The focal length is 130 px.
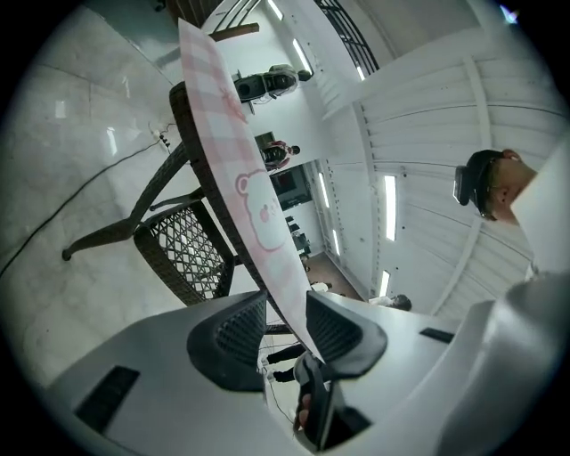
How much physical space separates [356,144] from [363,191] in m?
1.09

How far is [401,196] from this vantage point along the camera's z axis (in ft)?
6.43

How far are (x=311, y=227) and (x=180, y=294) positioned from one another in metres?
5.38

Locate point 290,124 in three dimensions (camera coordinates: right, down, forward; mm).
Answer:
(94, -2427, 2697)

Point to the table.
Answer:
(233, 151)

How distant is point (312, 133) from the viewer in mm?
2901

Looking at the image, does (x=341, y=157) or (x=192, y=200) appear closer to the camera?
(x=192, y=200)

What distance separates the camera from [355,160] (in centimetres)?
268.5

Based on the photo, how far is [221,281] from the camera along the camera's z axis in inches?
20.14

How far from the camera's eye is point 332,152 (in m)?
3.26

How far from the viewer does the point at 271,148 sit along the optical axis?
2.02m

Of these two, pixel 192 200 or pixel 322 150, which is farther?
pixel 322 150

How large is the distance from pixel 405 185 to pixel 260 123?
313.6 centimetres

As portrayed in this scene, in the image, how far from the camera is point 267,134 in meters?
2.62

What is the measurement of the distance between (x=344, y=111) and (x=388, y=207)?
7.243 ft

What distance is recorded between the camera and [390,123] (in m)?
1.50

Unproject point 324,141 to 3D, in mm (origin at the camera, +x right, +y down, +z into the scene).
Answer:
(976, -2240, 3060)

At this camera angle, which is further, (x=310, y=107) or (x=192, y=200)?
(x=310, y=107)
